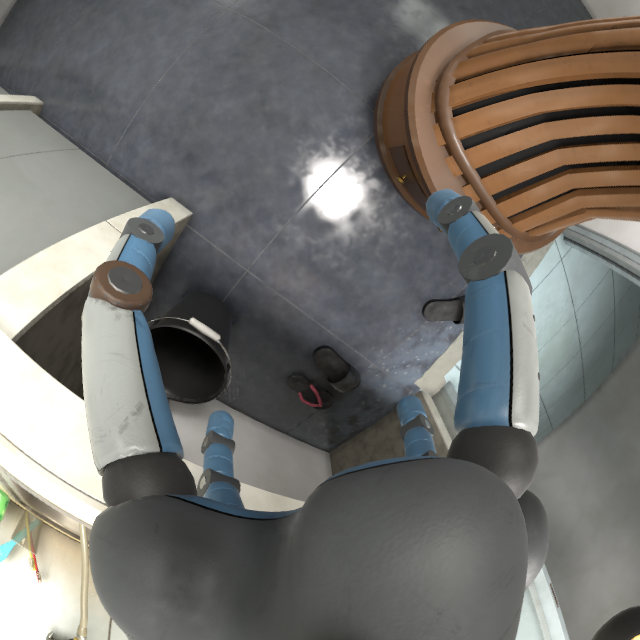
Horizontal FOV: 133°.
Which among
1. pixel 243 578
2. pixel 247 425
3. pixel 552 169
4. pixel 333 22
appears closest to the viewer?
pixel 243 578

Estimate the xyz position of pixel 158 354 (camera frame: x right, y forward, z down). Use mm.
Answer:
(-505, 755, 108)

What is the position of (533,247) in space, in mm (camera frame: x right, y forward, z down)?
(544, 538, -185)

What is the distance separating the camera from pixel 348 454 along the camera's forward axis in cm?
124.9

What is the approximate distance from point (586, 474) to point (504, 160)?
257.1cm

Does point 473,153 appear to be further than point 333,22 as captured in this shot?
No

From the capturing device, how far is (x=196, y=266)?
792 millimetres

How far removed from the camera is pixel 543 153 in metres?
0.31

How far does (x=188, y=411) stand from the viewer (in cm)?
94.4

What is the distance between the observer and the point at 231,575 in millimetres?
30

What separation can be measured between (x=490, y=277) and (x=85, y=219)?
0.63 meters

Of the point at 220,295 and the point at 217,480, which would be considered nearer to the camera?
the point at 217,480

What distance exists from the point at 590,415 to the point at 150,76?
11.206 feet

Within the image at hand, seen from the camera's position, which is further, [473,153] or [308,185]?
[308,185]

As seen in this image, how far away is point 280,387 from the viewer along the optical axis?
1077mm

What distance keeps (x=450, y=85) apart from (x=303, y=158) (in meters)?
0.43

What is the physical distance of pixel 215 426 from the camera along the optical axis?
7.40 inches

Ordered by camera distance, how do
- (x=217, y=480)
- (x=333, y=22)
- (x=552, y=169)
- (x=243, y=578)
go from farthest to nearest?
(x=333, y=22) > (x=552, y=169) > (x=217, y=480) > (x=243, y=578)

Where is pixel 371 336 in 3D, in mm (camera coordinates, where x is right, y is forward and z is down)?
(186, 980, 59)

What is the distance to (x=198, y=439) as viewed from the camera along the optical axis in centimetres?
88.8

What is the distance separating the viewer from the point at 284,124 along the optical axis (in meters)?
0.60

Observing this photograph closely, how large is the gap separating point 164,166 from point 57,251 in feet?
1.64

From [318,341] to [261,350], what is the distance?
0.684 feet
